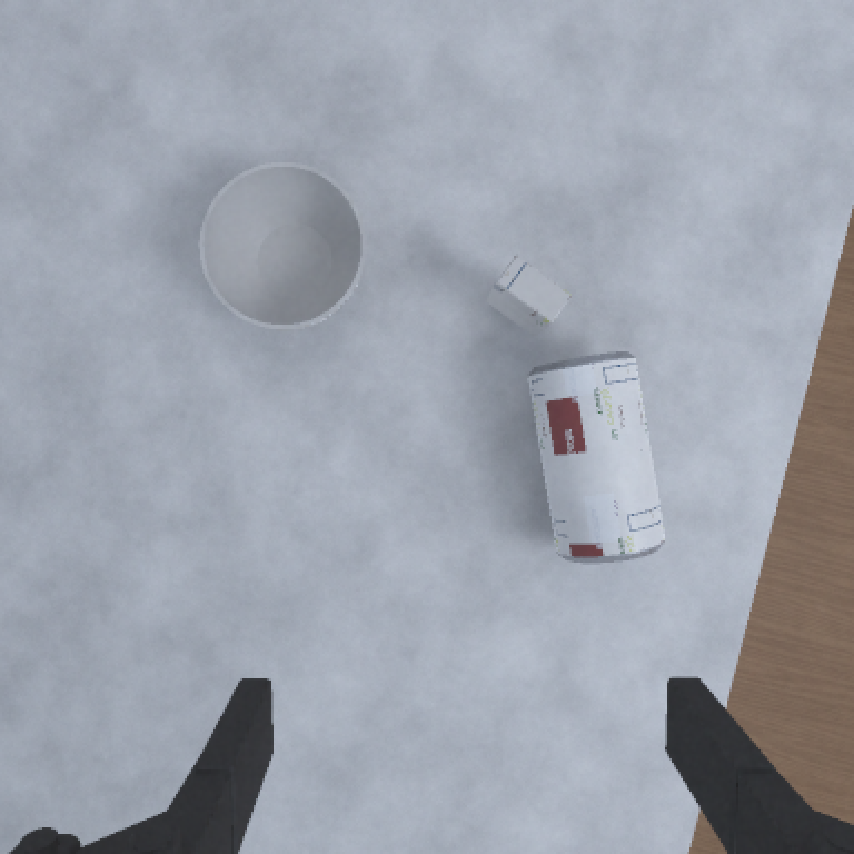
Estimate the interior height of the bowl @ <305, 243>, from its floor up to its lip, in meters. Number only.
0.042
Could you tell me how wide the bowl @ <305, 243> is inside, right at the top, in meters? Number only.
0.098
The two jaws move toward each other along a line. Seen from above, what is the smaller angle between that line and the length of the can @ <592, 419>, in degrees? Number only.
81
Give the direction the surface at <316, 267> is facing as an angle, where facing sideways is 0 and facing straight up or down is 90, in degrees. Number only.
89
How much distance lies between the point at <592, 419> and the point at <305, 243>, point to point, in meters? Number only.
0.223
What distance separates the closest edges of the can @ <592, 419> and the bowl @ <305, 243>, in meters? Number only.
0.121
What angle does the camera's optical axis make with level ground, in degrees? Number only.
89
